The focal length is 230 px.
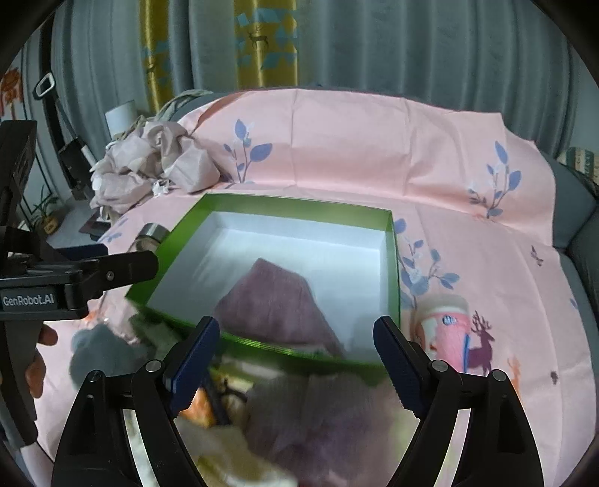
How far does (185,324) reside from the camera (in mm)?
176

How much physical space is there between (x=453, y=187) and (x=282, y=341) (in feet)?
1.485

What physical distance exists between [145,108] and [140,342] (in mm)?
1214

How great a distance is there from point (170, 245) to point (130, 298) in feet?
0.288

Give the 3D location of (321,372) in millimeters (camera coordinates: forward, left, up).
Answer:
(171, -20, -94)

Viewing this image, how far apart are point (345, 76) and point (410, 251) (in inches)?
29.22

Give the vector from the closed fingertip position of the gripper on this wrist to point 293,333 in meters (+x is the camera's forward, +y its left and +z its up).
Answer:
(0.096, 0.005, -0.041)

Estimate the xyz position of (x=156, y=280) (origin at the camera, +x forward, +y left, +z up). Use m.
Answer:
(0.244, 0.172, -0.029)

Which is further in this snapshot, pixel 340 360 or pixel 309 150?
pixel 309 150

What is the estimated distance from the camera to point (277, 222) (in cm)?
33.3

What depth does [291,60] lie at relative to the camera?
2.142ft

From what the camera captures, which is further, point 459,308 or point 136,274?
point 459,308

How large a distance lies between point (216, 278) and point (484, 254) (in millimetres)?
440

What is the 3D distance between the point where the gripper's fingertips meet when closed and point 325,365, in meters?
0.058

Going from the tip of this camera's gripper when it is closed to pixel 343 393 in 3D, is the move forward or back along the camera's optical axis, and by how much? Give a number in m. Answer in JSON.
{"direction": "forward", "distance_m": 0.026}

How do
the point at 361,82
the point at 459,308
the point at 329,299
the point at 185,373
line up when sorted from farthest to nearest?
the point at 361,82, the point at 329,299, the point at 459,308, the point at 185,373

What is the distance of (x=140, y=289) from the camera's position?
0.713 ft

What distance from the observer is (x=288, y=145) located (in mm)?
445

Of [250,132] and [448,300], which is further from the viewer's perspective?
[250,132]

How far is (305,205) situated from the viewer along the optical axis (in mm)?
301

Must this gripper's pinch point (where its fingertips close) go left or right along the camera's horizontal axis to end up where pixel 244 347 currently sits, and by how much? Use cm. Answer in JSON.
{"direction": "left", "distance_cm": 4.4}

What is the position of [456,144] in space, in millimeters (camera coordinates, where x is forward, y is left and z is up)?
(366, -342, 240)

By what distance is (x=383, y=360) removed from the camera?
9.5 centimetres

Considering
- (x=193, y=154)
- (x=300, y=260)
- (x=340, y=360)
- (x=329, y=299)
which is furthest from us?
(x=193, y=154)

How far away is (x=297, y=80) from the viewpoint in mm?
721

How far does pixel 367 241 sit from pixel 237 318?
20.5cm

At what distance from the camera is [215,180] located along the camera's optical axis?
0.475m
